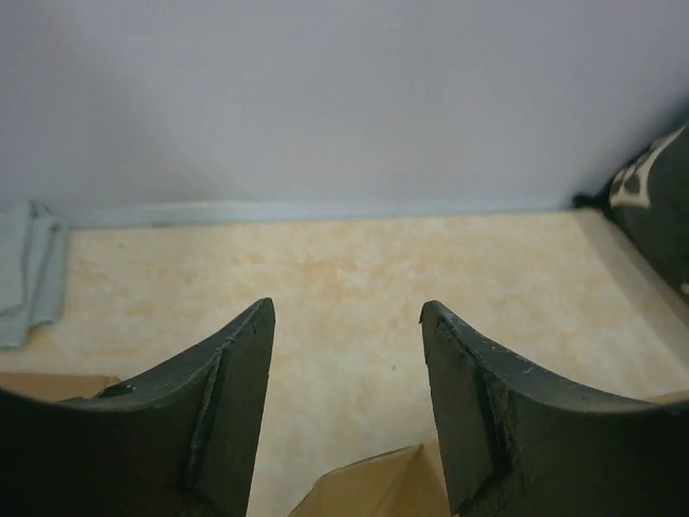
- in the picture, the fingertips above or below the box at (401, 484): above
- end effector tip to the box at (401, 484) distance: 16.3 centimeters
